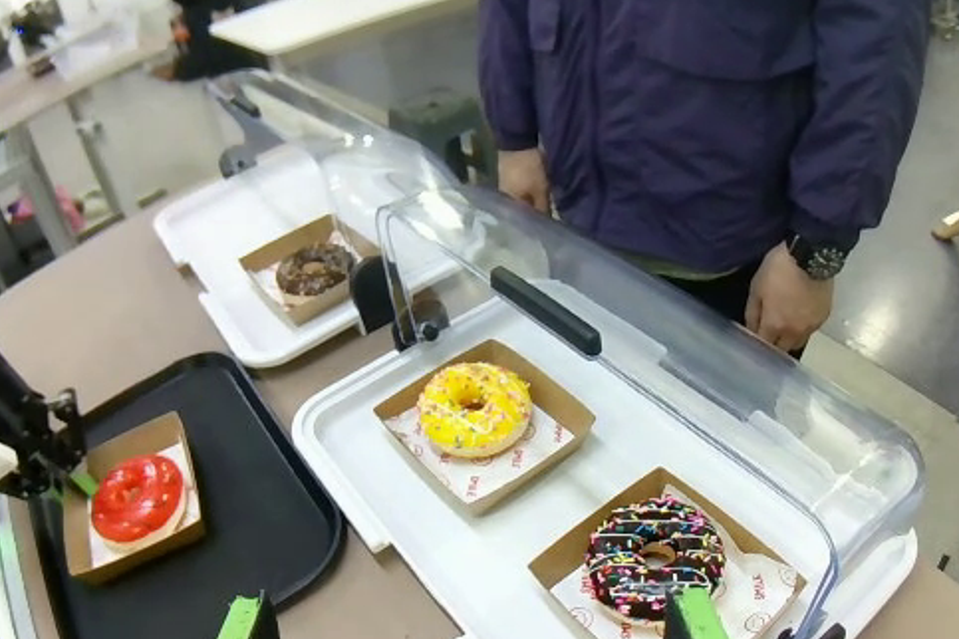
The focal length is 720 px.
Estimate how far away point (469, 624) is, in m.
0.468
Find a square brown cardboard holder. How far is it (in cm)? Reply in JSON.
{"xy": [548, 395], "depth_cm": 60.0}
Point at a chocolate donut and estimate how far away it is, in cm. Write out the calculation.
Pixel: (668, 530)
Edges: (594, 589), (711, 526)
Apparent size = √((711 - 594)² + (589 - 526)²) = 133 px
Physical size ≈ 9.0 cm
Depth = focal length × physical size / apparent size = 720 × 9.0 / 133 = 48.7 cm
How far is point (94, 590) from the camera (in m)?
0.529
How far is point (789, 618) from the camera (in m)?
0.433
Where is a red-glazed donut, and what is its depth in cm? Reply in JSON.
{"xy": [139, 497], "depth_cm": 56.3}
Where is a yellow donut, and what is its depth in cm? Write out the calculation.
Pixel: (473, 405)
Edges: (419, 410), (531, 410)
Apparent size = 531 - 419 = 112 px
Physical size ≈ 9.1 cm
Depth = focal length × physical size / apparent size = 720 × 9.1 / 112 = 58.5 cm
